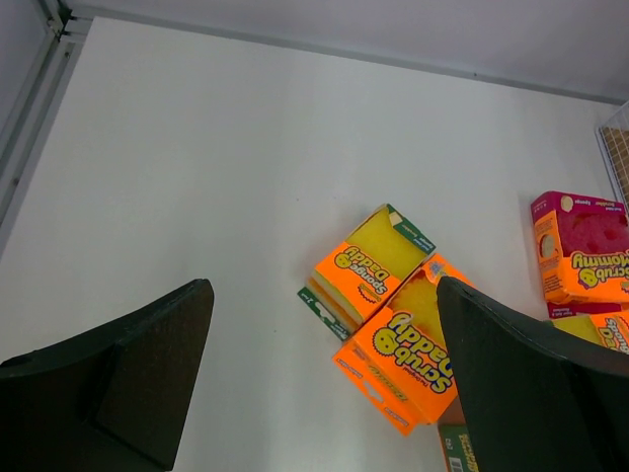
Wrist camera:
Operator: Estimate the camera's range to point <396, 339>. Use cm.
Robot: 36.9 cm.
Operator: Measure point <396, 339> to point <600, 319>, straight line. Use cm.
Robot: 21.0 cm.
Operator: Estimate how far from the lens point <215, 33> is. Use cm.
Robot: 56.0 cm.
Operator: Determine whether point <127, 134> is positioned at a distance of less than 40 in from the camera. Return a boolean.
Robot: True
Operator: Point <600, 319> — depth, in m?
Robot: 0.386 m.
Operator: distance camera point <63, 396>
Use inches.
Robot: 2.6 in.
